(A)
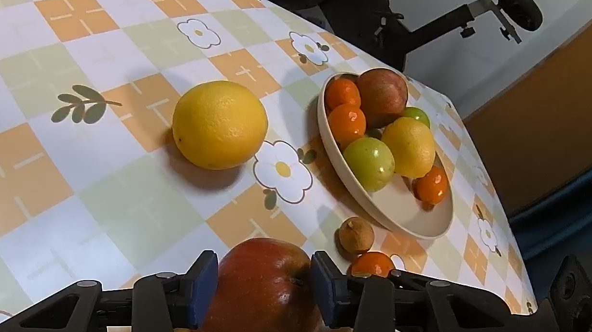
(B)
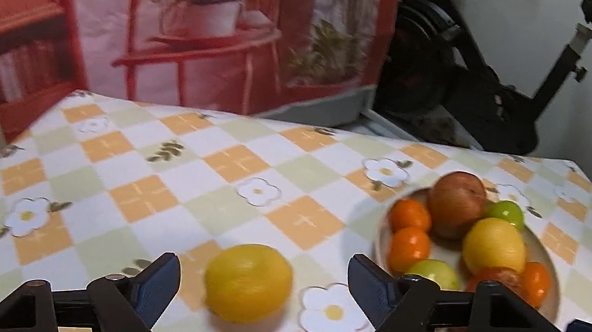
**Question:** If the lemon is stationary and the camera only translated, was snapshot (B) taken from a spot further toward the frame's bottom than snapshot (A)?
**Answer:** No

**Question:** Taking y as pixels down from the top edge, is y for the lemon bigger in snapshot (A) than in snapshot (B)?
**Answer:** No

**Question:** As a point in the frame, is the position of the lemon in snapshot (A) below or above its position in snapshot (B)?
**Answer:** Above

